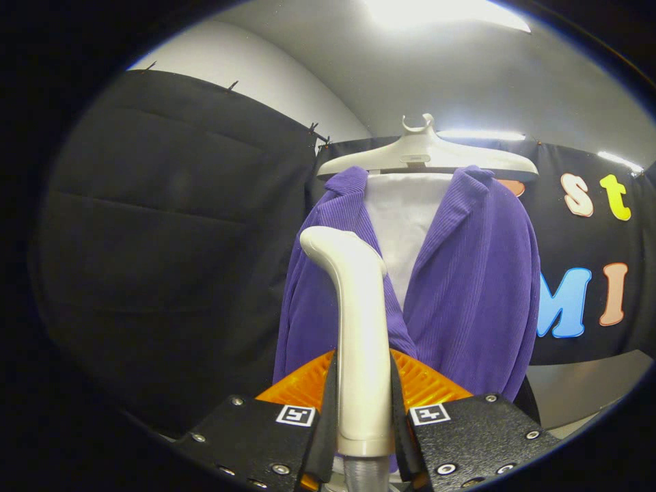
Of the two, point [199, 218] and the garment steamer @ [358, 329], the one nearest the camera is the garment steamer @ [358, 329].
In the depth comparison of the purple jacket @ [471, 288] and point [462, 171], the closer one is the purple jacket @ [471, 288].
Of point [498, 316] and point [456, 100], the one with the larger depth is point [456, 100].
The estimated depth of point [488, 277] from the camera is 19.7 cm.
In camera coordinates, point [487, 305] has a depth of 19.0 cm.
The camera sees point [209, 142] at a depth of 70.7 cm.
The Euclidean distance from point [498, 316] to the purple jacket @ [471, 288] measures 5.2 cm.
